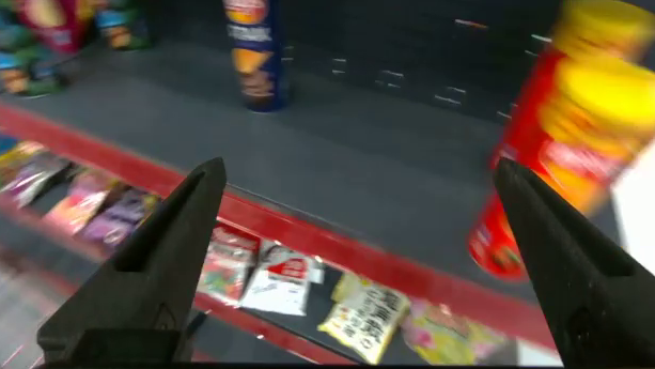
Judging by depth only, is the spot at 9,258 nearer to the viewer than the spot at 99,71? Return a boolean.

False

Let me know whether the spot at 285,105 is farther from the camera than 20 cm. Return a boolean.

True

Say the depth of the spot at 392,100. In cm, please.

55.7

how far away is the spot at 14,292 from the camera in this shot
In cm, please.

122.2

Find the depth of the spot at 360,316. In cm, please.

72.4

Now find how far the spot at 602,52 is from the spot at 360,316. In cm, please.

60.1

